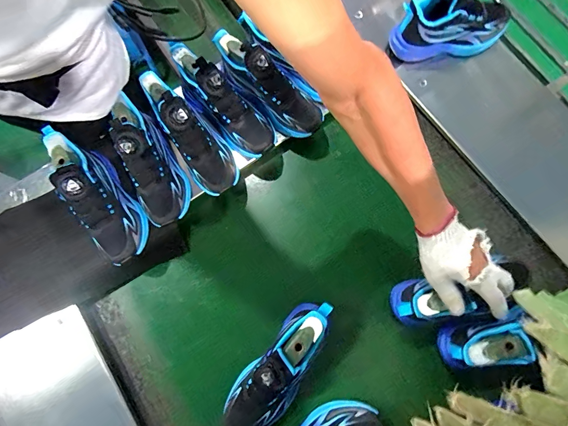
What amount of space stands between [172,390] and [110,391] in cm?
10.2

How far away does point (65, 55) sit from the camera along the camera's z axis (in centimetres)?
40.2

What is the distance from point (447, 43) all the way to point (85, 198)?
75.1 cm

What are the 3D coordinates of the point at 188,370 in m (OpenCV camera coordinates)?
(-0.176, 0.290, 0.590)

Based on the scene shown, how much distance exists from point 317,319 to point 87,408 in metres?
0.422

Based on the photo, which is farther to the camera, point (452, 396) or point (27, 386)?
point (27, 386)

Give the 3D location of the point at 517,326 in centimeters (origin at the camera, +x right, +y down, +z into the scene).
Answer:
(34.5, 16.8, 47.5)

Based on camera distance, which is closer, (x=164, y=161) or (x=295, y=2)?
(x=295, y=2)

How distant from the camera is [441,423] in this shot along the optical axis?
488 mm

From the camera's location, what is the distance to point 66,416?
546mm

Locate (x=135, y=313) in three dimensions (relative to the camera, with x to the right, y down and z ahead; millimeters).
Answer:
(-282, 191, 609)

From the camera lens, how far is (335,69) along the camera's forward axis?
29.8cm

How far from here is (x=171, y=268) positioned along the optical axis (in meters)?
0.623

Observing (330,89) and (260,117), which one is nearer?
(330,89)

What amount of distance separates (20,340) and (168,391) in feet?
0.919

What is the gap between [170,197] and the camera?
22.73 inches

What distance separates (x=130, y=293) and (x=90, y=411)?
0.197 meters

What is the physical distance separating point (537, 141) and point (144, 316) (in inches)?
34.30

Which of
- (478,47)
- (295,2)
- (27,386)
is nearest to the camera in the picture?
(295,2)

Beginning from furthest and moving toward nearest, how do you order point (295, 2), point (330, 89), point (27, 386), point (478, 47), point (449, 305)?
point (478, 47)
point (27, 386)
point (449, 305)
point (330, 89)
point (295, 2)

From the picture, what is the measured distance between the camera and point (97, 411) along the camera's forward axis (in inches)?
21.27

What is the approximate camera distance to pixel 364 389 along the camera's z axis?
0.542 meters

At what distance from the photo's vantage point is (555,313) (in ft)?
1.601
